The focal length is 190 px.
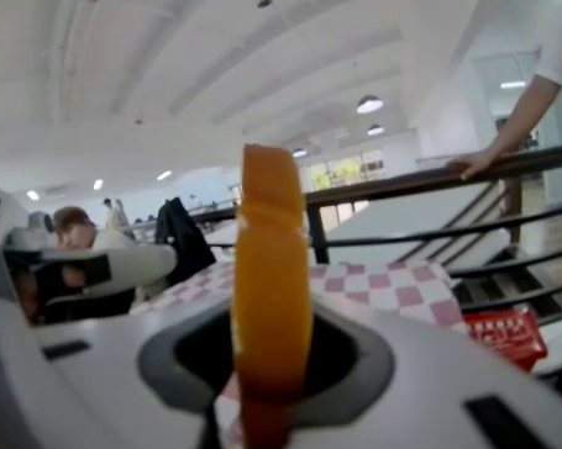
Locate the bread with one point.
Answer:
(271, 263)

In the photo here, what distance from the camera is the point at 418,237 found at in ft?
1.951

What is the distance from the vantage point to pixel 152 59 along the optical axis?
1.759 m

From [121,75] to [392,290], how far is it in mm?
4173

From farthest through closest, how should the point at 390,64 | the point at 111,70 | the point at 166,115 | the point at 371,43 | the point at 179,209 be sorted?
the point at 166,115 → the point at 390,64 → the point at 371,43 → the point at 111,70 → the point at 179,209

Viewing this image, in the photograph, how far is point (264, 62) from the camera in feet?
9.154

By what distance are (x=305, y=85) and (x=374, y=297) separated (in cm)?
478.9

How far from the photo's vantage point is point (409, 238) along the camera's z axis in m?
0.614

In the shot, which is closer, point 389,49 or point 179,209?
point 179,209

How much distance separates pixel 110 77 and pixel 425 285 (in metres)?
4.258

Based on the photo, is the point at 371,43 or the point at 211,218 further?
the point at 371,43

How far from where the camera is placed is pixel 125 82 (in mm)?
2047

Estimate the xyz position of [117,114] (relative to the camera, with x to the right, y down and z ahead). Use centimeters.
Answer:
(-360.2, -237.3, 279.9)

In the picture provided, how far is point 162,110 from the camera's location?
3421 mm

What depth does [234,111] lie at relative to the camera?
4.293m

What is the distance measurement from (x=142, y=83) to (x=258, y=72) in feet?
7.586

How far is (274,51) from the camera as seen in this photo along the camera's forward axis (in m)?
2.521

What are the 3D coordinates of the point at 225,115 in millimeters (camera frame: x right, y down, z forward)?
(-1490, -2959, 4388)
